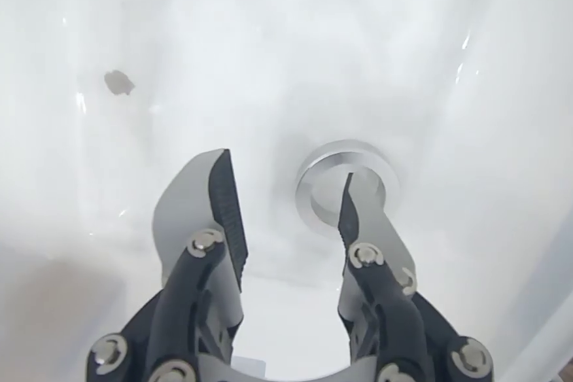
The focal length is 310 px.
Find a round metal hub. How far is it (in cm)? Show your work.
Pixel: (321, 177)
Opposite edges: (296, 206), (388, 161)
Apparent size = √((388 - 296)² + (206 - 161)²) = 102 px
Real size ≈ 5.0 cm
Depth = focal length × real size / apparent size = 310 × 5.0 / 102 = 15.2 cm
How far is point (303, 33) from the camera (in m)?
0.129
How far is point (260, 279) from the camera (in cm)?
18.9
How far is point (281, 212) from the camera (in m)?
0.169
